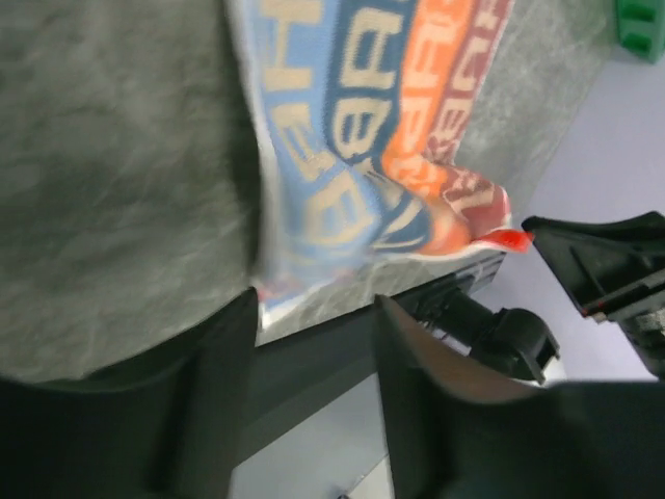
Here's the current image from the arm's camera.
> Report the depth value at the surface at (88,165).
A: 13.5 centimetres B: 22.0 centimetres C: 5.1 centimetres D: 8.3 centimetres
A
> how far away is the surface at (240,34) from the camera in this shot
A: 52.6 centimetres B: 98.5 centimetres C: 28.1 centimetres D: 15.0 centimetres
D
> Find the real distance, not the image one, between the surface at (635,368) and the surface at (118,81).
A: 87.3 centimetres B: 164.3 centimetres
A
